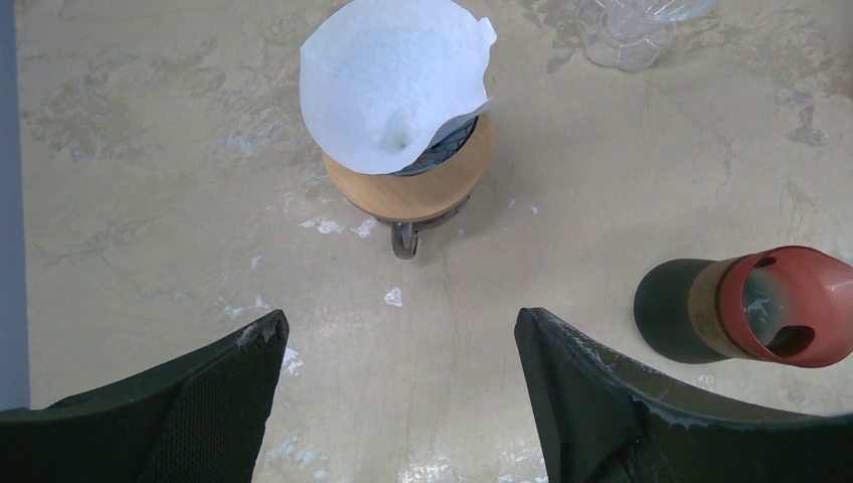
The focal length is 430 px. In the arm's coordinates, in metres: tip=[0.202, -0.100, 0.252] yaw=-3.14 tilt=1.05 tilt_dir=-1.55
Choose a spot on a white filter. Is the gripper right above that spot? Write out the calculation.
White filter: pixel (395, 54)
Spot straight below the gripper: (432, 333)
Error right in the picture ~ -0.019 m
Error up in the picture ~ 0.163 m
Picture right, in the arm's axes = (cos(yaw), sin(yaw)) = (cos(-3.14), sin(-3.14)) = (-1.000, -0.002)
Picture up, in the arm's axes = (-sin(yaw), cos(yaw)) = (0.002, -1.000)
Move = error right * picture right + error up * picture up = -0.019 * (-1.000, -0.002) + 0.163 * (0.002, -1.000) = (0.019, -0.163) m
New position = tip + move = (0.202, -0.100) + (0.019, -0.163) = (0.221, -0.263) m
Length of the move = sqrt(0.019**2 + (-0.163)**2) = 0.164 m
Lined up (within 0.02 m)? 0.164 >= 0.02, so no
